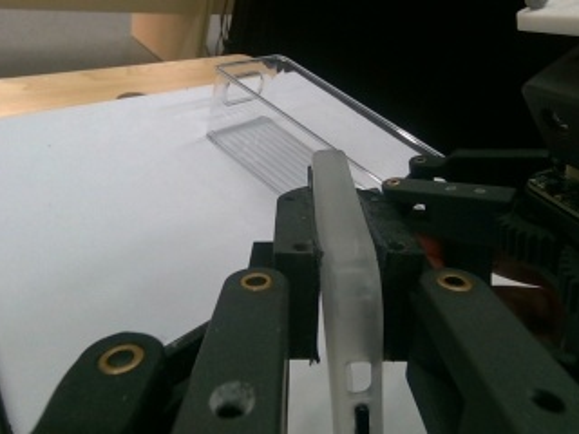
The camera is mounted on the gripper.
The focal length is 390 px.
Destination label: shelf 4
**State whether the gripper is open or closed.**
Closed around an object.

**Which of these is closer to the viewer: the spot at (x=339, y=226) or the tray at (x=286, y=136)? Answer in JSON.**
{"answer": "spot at (x=339, y=226)"}

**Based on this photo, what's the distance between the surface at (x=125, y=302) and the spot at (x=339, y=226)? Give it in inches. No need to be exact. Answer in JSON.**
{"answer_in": 8}

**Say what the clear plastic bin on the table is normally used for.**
It is normally used for storing and organizing small items.

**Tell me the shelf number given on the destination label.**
Shelf 4

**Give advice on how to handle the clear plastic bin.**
Lift it gently to avoid cracking it.

